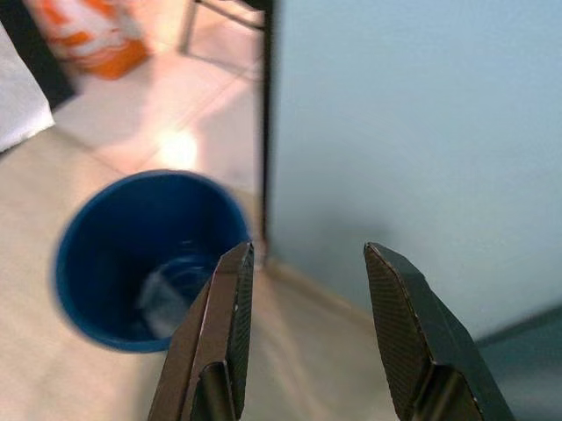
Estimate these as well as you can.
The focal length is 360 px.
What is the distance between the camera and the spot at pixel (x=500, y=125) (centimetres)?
Roughly 28.6 centimetres.
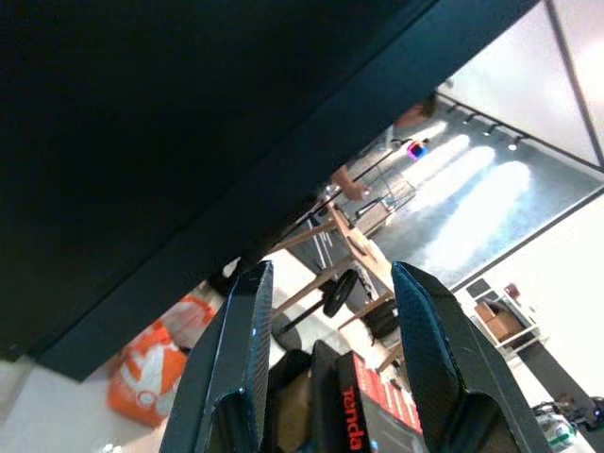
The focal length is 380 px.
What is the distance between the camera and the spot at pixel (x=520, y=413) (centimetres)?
Roughly 6.5 centimetres.
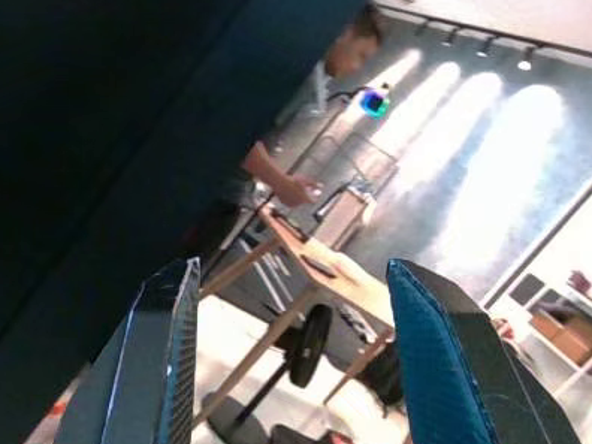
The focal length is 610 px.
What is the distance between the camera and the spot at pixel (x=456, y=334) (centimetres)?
Roughly 8.8 centimetres.
